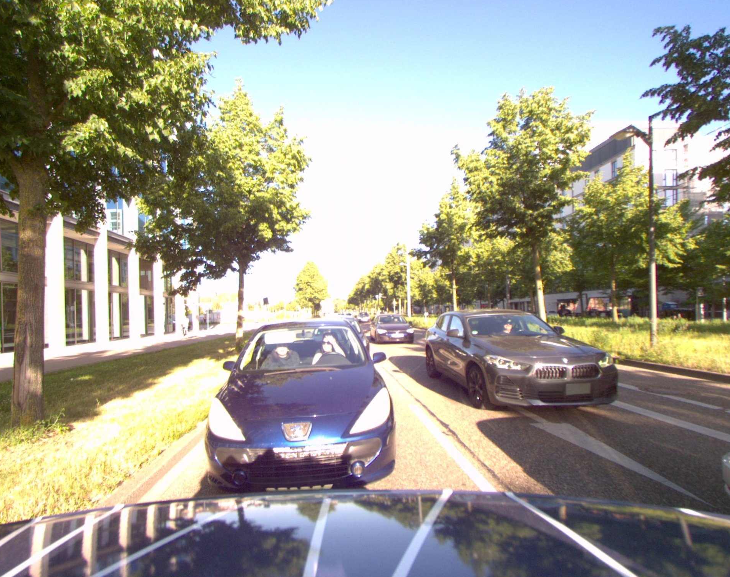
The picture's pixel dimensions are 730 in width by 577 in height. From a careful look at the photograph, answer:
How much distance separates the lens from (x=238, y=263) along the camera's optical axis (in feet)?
51.3

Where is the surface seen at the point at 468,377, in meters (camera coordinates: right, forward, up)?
(1.62, 5.74, -1.45)

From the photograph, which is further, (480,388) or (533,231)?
(533,231)

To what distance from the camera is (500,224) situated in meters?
16.1

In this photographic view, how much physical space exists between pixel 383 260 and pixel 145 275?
4317 cm

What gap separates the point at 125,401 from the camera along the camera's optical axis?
20.4 feet

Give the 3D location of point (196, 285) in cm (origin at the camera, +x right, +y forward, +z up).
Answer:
(-690, 1356, 12)

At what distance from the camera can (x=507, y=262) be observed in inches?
1516

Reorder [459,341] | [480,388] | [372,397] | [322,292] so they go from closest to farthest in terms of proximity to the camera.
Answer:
[372,397]
[480,388]
[459,341]
[322,292]

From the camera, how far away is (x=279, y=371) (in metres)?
4.44

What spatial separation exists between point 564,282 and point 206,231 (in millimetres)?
45927

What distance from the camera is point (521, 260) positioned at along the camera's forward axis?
3676cm

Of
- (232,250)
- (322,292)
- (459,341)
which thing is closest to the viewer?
(459,341)

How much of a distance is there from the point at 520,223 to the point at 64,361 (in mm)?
19565

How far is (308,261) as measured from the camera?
178ft

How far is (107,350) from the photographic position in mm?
16217

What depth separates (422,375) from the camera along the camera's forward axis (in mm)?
9022

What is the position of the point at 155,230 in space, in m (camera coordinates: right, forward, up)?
(-7.75, 12.29, 2.11)

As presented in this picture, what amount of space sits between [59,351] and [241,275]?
417 inches

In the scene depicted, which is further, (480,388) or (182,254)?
(182,254)

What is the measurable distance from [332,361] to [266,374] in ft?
2.89

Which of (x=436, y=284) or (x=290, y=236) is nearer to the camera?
(x=290, y=236)

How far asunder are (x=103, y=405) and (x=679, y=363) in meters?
12.0
